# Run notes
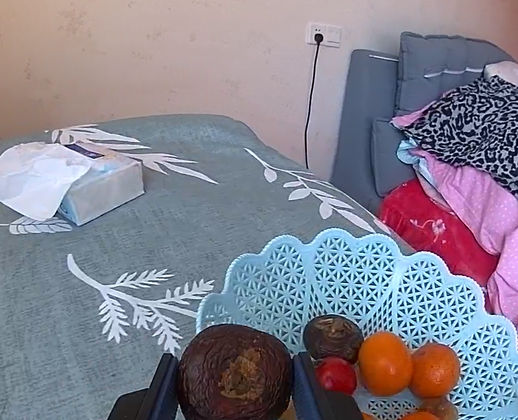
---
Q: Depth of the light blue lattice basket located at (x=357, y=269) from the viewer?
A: Its depth is about 27.0cm.
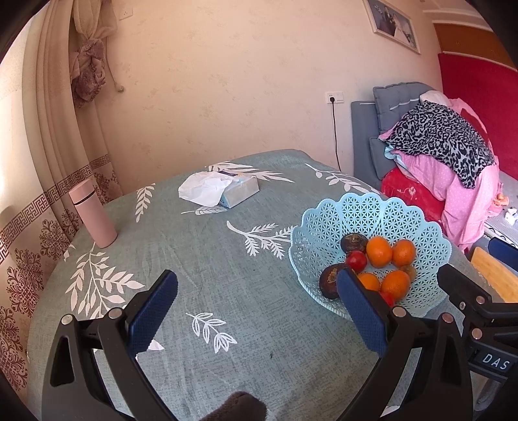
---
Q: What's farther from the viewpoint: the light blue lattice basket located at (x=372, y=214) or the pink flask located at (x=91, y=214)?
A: The pink flask lies farther out.
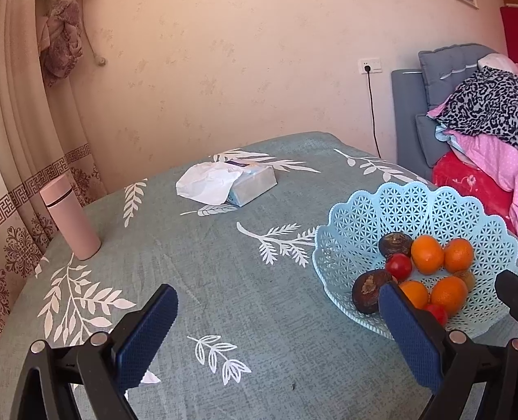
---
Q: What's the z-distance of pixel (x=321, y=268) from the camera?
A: 21.6cm.
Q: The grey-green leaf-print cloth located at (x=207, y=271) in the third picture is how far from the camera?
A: Depth: 31.5cm.
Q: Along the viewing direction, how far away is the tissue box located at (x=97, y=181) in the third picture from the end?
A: Its depth is about 33.3cm.
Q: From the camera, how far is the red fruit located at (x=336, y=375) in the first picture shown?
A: The depth is 19.3cm.
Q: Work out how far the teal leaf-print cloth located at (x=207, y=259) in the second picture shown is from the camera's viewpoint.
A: Roughly 30.7cm.
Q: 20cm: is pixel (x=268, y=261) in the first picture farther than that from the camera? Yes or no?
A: yes
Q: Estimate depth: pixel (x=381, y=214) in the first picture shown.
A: I'd estimate 147.6cm.
